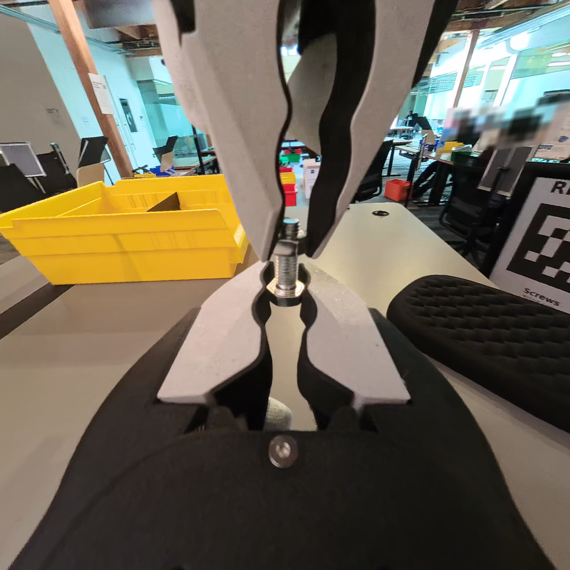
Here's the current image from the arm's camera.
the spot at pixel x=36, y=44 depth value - 4.34 meters
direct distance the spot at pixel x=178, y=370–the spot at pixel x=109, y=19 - 5.00 meters
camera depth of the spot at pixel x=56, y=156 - 2.71 meters
